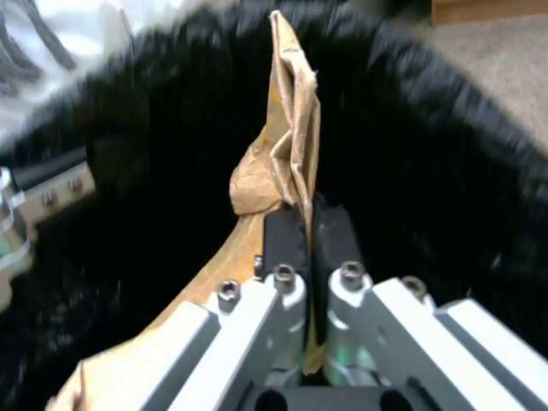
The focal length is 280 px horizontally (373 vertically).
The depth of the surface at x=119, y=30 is 42.5 cm.
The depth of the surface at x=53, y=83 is 38.5 cm.
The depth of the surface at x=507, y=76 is 65.3 cm.
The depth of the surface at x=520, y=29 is 77.2 cm.
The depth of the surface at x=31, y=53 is 36.5 cm.
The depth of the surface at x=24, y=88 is 36.9 cm.
